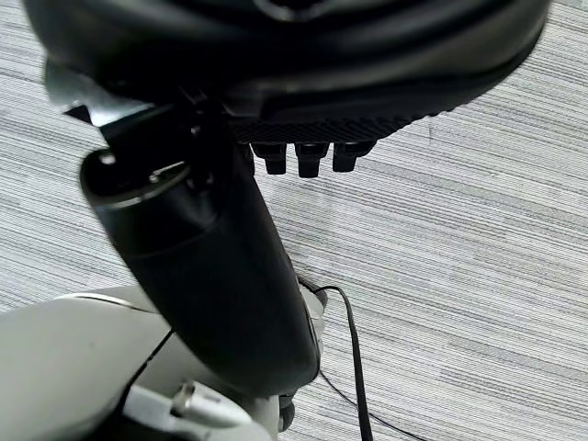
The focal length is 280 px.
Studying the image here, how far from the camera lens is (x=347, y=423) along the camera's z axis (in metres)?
0.65

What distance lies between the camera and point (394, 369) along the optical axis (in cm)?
63.0

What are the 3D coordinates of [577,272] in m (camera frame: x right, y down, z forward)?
(0.617, 0.093, 0.594)

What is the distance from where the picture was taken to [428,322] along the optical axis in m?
0.62

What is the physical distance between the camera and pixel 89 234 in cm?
67.3

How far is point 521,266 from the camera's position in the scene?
60.4 centimetres

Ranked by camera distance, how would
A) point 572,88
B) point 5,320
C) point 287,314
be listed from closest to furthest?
1. point 287,314
2. point 5,320
3. point 572,88

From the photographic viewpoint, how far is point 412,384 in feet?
2.05

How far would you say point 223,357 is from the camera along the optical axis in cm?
8.2

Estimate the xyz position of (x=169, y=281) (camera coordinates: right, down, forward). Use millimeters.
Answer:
(-28, 12, 62)

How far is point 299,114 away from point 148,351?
4.49 inches

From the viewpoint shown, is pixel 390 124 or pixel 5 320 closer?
pixel 390 124

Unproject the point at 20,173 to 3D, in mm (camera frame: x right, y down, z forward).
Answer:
(-680, -141, 684)

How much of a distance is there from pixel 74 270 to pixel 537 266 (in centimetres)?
106.3

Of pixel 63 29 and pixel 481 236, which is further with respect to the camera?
pixel 481 236

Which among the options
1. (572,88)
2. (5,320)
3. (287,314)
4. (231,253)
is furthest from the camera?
(572,88)

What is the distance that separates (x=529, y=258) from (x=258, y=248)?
2.461 feet

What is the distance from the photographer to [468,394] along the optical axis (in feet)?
2.02

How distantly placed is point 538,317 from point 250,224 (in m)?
0.80

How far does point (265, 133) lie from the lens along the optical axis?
7.4 centimetres

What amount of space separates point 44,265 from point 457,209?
989mm

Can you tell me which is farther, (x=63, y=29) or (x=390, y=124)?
(x=390, y=124)

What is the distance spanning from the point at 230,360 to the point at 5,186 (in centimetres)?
93.6
